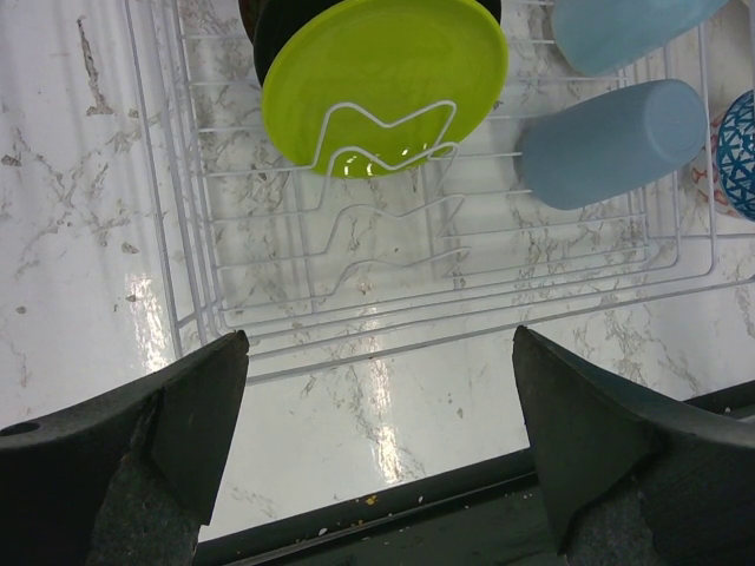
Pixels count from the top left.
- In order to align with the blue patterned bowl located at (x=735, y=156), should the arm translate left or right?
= right
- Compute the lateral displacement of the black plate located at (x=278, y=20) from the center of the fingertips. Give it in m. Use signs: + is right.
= -0.052
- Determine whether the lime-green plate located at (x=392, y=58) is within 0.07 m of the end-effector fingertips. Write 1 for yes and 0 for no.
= 0
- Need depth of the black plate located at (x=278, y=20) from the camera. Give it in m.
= 0.237
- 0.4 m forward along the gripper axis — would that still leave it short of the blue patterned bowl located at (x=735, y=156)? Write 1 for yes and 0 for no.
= 0
